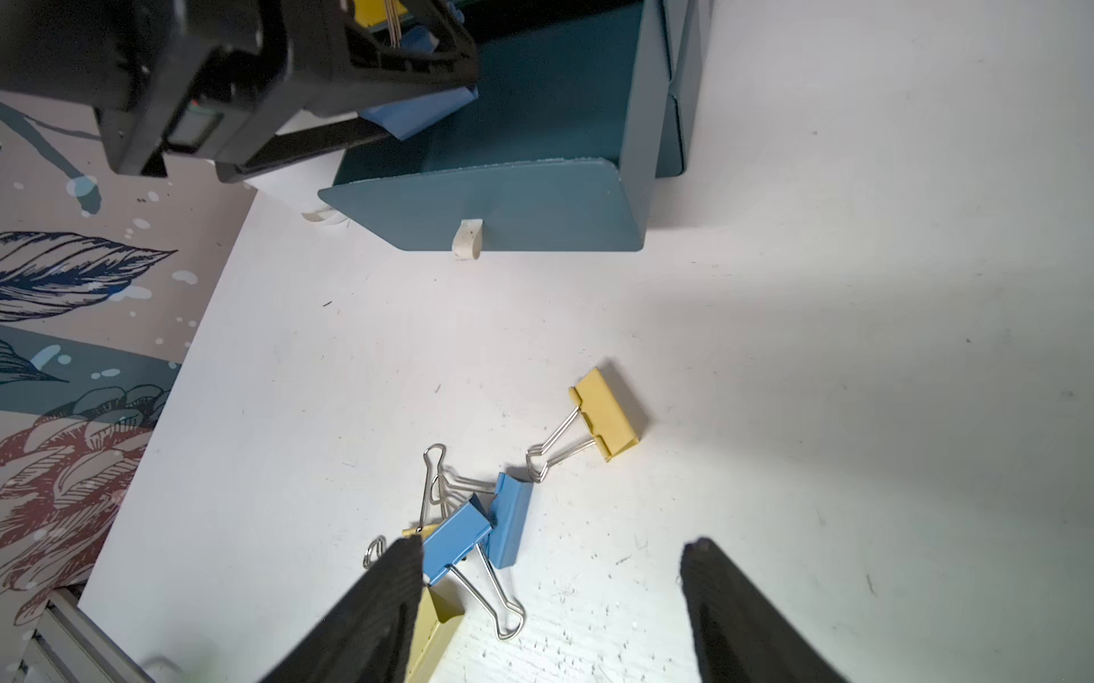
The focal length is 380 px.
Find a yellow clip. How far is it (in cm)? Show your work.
Position in the image: (609, 425)
Edges: (581, 380), (623, 450)
Apparent size = √((623 − 581)² + (450 − 380)²) = 82 px
Actual size ≈ 5.0 cm
Distance from the camera = focal length × actual size / apparent size = 380 × 5.0 / 82 = 23.2 cm
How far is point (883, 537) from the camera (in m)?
0.191
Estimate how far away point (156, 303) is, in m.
0.533
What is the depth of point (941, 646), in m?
0.172
